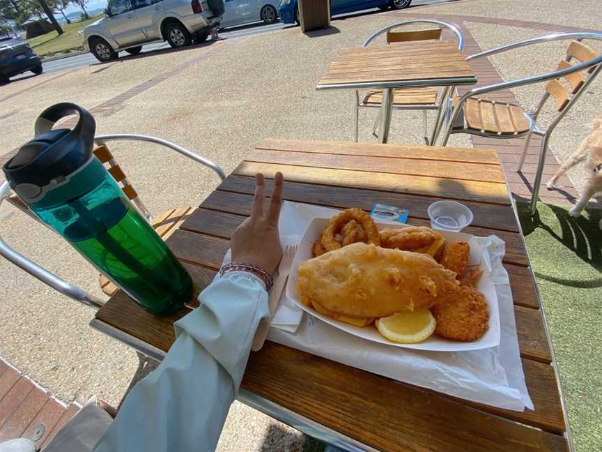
**Question:** How far does the camera sit from the white paper plate, in m? Roughly is fine. Number only.
**Answer:** 0.40

**Question:** Depth reading at the white paper wrapping, in m? Roughly is fine. Number only.
**Answer:** 0.37

**Question:** From this vantage point, how far off is the lemon wedge, in m? Roughly is fine. Number only.
**Answer:** 0.39

**Question:** Tell me the distance from the camera to the battered fish fillet near (373,280). Report lengths in m. Roughly is fine. Number only.
**Answer:** 0.39

**Question:** Tell me which of the point at (357,364) and the point at (356,229) sits nearer to the lens.
**Answer:** point at (357,364)

**Question:** please estimate depth for the point at (237,294)
Report lengths in m. Roughly is fine. Number only.
**Answer:** 0.41

**Question:** Range to the point at (341,280), in m? Roughly is fine. Number only.
**Answer:** 0.41

